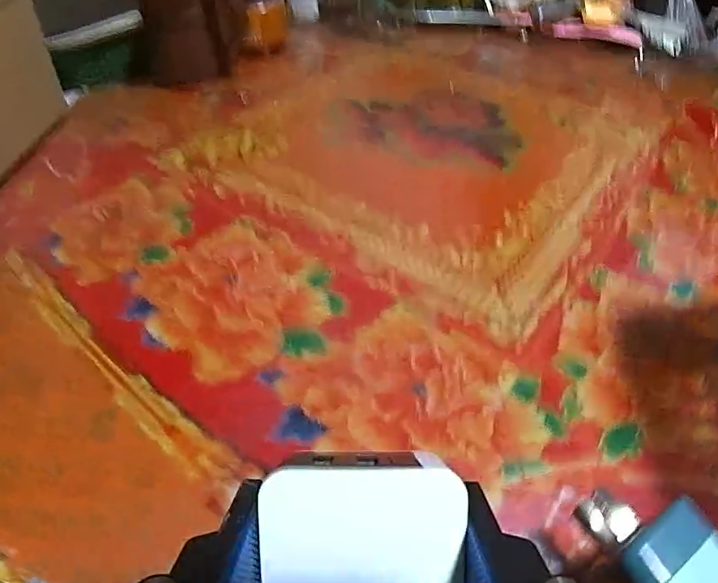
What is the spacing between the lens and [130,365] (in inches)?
7.70

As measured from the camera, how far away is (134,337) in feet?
0.680

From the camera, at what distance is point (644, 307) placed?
206 mm

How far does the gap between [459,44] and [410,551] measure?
0.507m

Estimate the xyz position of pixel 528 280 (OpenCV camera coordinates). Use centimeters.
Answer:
(7.8, -0.6, 22.0)

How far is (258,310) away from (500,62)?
0.366 metres

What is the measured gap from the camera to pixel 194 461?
0.163 metres

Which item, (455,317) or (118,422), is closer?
(118,422)

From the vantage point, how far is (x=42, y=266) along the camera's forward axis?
25.0cm

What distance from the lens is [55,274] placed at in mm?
243

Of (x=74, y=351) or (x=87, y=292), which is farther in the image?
(x=87, y=292)

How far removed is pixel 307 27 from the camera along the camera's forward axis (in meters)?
0.535

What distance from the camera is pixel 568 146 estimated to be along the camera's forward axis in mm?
313

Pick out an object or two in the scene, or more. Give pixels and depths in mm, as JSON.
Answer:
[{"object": "white square charger block", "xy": [363, 559], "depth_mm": 89}, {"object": "teal plug adapter", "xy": [690, 576], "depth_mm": 83}]

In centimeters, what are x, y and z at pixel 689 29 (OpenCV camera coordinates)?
(59.5, -51.0, 67.4)

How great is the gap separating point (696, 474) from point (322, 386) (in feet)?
0.491

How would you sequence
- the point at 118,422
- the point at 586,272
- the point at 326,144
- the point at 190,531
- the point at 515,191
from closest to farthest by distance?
the point at 190,531 < the point at 118,422 < the point at 586,272 < the point at 515,191 < the point at 326,144

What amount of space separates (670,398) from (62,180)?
0.401 m
